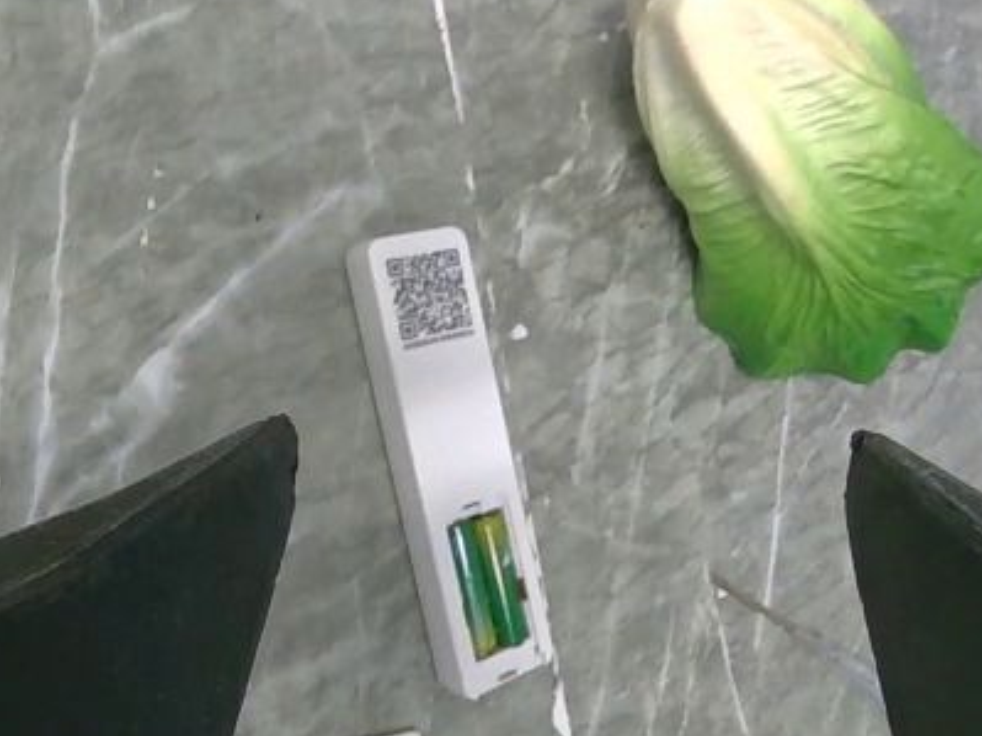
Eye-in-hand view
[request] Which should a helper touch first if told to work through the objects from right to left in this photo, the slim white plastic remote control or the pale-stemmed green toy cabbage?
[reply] The pale-stemmed green toy cabbage
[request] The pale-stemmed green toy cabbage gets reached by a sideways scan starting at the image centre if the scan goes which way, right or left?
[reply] Right
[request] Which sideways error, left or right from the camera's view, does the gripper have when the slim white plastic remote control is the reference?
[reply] Right
